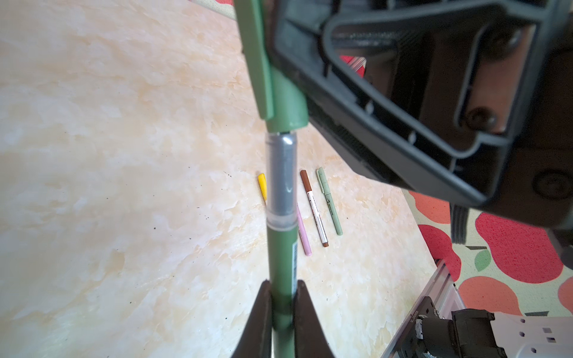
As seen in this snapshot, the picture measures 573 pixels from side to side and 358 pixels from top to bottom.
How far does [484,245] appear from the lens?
0.58 meters

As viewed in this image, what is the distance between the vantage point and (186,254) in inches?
9.35

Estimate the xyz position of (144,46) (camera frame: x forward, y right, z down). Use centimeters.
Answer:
(30.8, -21.2, -18.4)

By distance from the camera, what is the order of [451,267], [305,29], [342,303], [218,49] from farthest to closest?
[451,267] → [218,49] → [342,303] → [305,29]

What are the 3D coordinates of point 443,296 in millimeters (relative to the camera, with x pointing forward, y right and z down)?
(561, 453, 320)

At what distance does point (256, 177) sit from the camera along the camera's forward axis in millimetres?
340

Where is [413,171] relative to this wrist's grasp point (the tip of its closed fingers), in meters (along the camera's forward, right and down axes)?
(-0.029, 0.043, -0.052)

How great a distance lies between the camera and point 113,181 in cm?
22.3

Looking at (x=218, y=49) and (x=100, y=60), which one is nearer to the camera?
(x=100, y=60)

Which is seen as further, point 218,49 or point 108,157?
point 218,49

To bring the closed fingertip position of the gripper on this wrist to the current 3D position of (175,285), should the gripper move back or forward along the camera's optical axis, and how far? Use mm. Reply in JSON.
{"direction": "forward", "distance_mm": 127}

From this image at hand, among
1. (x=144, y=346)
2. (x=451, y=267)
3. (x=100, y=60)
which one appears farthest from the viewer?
(x=451, y=267)

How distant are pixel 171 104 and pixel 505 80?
34.0 cm

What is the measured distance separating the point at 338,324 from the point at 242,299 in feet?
0.58

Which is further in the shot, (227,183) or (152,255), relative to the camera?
(227,183)

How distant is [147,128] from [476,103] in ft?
1.04

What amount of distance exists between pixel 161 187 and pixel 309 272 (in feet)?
0.83

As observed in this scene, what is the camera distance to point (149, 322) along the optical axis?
198 mm

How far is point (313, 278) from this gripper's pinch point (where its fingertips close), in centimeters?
26.5

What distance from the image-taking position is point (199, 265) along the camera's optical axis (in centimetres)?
24.2

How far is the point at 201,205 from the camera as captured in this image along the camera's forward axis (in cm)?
26.9

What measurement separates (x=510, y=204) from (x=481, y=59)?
0.04 m

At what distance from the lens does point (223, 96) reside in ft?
1.19

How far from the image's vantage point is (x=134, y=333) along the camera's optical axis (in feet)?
0.62

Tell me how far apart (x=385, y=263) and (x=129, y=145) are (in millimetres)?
529

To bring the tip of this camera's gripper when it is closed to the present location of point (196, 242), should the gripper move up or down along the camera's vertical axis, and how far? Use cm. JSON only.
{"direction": "down", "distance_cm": 2.8}

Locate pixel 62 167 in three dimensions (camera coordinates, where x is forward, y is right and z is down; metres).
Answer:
(0.203, -0.223, -0.007)
